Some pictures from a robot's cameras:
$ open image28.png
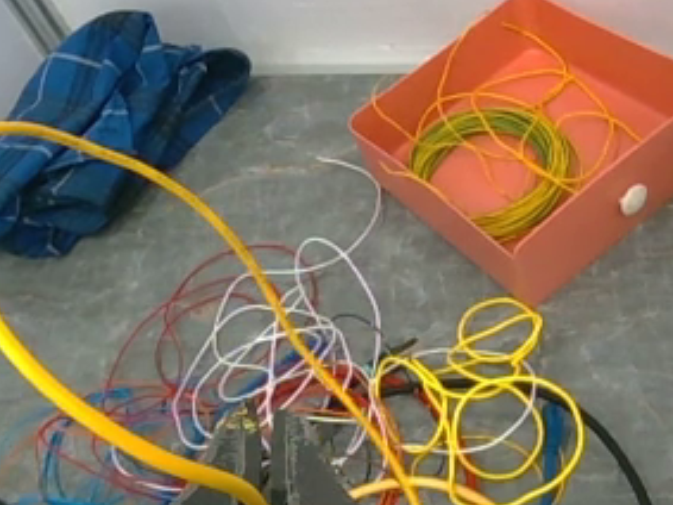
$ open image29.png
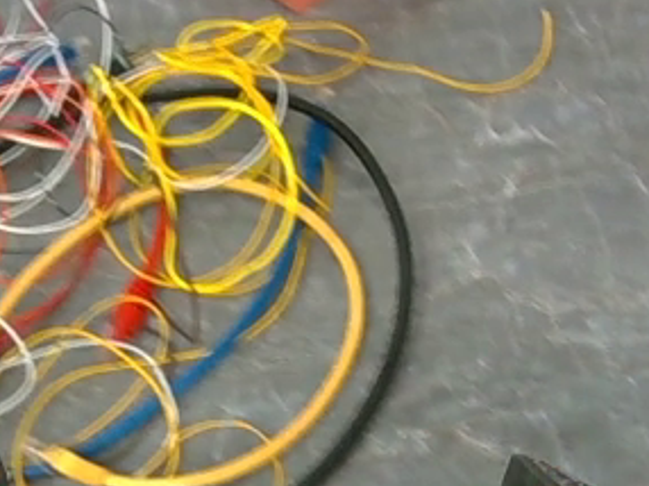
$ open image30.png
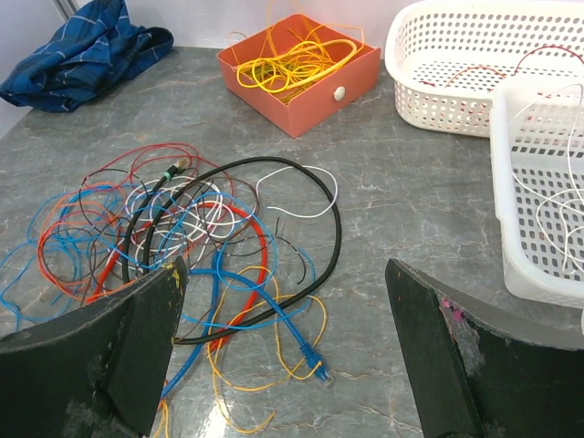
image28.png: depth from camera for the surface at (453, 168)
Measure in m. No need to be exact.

0.73

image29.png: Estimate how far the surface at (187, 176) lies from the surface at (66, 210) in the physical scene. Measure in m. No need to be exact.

0.07

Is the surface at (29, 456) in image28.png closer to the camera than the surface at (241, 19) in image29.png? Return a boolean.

False

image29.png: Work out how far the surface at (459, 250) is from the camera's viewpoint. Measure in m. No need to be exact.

0.39

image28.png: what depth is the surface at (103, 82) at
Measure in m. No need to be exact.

0.82

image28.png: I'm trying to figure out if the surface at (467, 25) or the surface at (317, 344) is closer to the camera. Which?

surface at (317, 344)

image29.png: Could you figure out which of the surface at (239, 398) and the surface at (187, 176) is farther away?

surface at (187, 176)

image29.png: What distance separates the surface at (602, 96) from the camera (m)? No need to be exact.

0.42

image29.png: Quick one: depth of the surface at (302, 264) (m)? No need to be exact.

0.41

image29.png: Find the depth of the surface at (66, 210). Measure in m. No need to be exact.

0.45

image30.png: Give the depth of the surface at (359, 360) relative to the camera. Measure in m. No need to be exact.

0.35

